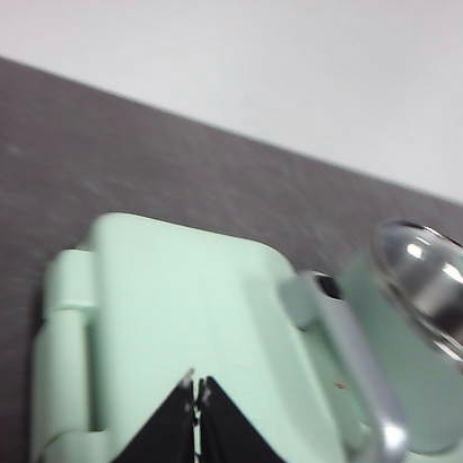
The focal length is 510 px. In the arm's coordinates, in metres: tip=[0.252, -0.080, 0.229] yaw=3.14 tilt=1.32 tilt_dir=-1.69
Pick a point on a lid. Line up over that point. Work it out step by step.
Lid: at (461, 299)
Spot straight below the gripper: below the image
Offset right in the image ≈ 0.223 m
Offset up in the image ≈ 0.198 m
Image right, in the arm's axes = (cos(yaw), sin(yaw)) = (cos(3.14), sin(3.14)) = (-1.000, 0.002)
Image up, in the arm's axes = (-sin(yaw), cos(yaw)) = (-0.002, -1.000)
Move = offset right × image right + offset up × image up = 0.223 × (-1.000, 0.002) + 0.198 × (-0.002, -1.000) = (-0.223, -0.198) m
Target = tip + move = (0.252, -0.080) + (-0.223, -0.198) = (0.029, -0.278) m
Length of the move = √((-0.223)² + (-0.198)²) = 0.298 m
Already lined up (within 0.02 m)? 0.298 ≥ 0.02, so no
